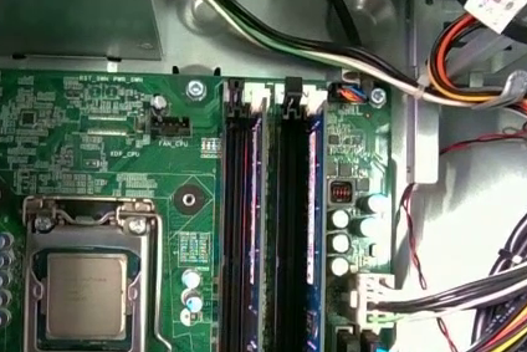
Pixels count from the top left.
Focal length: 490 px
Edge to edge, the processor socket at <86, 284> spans 3.0 cm.
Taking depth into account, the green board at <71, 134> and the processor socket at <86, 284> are 5.9 cm apart.
